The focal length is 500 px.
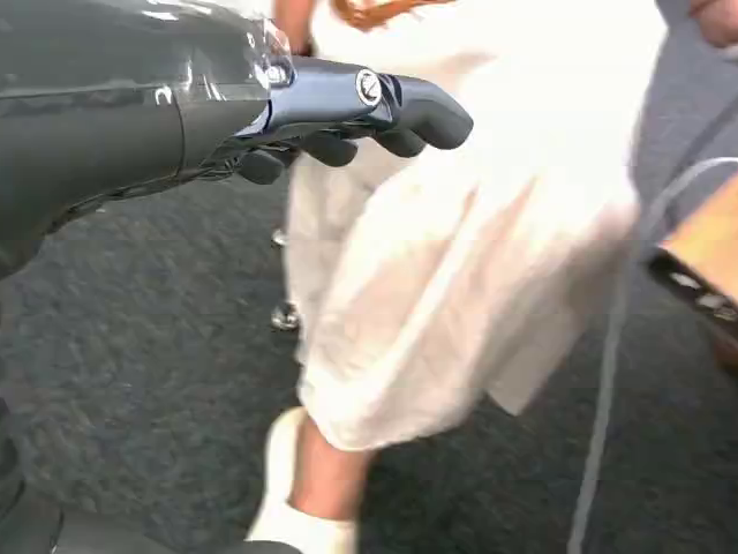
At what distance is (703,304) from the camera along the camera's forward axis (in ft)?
0.92

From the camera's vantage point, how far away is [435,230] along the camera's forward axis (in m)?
0.40

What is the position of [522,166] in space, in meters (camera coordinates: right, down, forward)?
(0.113, -0.082, 0.372)

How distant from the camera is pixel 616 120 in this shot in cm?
37.8

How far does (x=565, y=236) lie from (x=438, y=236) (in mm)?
97

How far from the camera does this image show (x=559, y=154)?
37.2 cm

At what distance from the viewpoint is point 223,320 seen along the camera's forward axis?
2.782ft

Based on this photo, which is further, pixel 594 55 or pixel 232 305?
pixel 232 305

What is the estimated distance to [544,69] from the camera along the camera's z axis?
0.38 m

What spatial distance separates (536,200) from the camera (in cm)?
37.7

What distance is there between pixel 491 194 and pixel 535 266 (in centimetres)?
6.8

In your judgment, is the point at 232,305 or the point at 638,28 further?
the point at 232,305

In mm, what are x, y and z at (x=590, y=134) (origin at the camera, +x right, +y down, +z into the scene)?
(164, -106, 373)

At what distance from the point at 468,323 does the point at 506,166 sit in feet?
0.43

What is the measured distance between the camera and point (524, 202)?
14.79 inches

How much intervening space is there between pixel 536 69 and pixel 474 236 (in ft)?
0.45

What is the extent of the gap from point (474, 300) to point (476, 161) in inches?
4.37

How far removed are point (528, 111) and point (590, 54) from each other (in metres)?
0.07

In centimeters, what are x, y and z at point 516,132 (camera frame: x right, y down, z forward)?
(10.9, -10.9, 37.6)

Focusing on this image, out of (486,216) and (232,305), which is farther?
(232,305)

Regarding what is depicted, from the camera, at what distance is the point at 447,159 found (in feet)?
1.27
